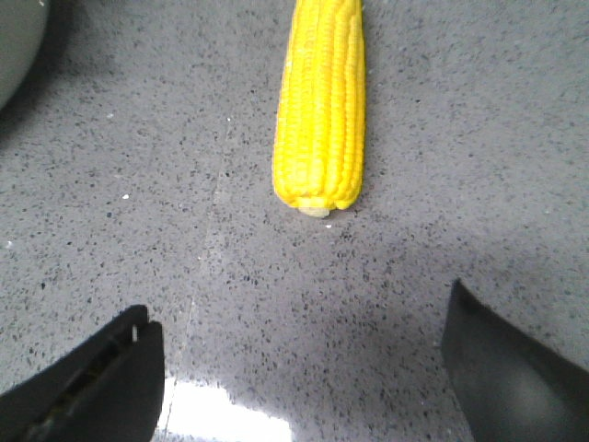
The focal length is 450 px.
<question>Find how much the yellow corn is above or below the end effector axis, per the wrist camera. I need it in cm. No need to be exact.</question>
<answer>up: 3 cm</answer>
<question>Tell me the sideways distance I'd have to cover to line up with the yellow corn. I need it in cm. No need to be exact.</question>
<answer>right: 1 cm</answer>
